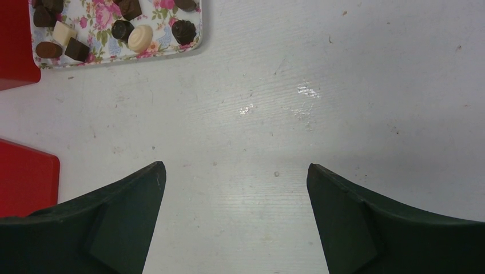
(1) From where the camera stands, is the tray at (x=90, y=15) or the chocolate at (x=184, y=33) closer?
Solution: The chocolate.
